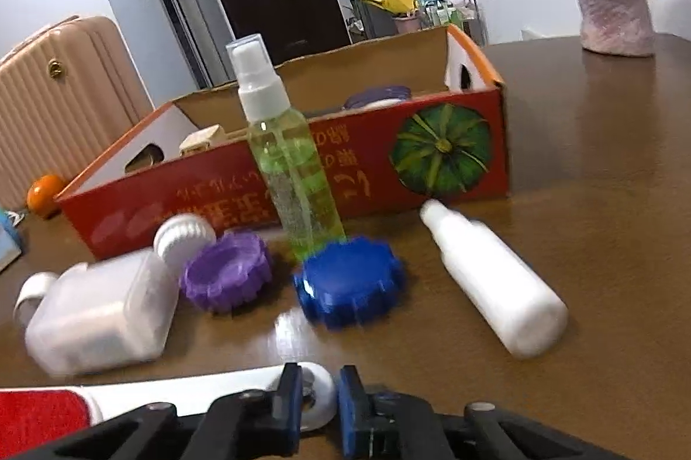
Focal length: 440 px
Counting the ridged blue cap at (354, 279) and the white bottle at (517, 303), how many lie further right in the image than the white bottle at (517, 303): none or one?
none

Would the centre of the photo get closer to the white bottle at (517, 303) if the white bottle at (517, 303) were nudged slightly leftward?
yes

